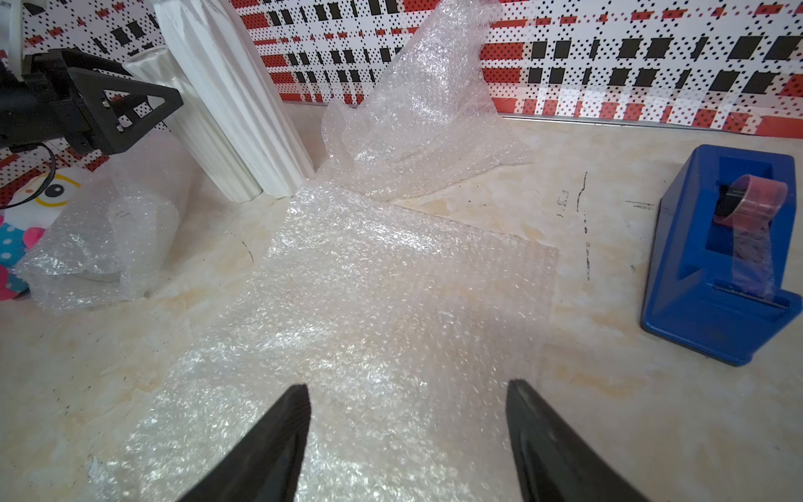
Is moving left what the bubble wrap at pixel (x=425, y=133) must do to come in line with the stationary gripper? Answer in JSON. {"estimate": true}
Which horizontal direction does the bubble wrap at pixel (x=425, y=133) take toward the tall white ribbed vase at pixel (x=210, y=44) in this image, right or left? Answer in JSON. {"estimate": "left"}
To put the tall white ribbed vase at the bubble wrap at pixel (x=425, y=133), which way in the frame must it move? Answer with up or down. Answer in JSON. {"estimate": "down"}
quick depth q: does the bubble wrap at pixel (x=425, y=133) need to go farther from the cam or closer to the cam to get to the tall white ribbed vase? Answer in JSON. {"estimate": "closer"}
